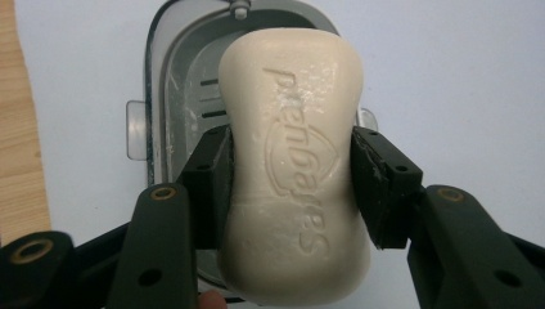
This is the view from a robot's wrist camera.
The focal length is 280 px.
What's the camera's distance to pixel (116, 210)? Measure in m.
0.149 m or so.
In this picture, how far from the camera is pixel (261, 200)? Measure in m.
The camera is 0.094 m from pixel (261, 200).
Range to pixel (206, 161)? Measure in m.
I'd estimate 0.083 m.
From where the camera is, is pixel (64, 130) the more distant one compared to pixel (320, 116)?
yes
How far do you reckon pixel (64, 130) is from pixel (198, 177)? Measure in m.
The distance is about 0.123 m.
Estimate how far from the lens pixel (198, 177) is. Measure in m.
Roughly 0.078 m from the viewpoint.
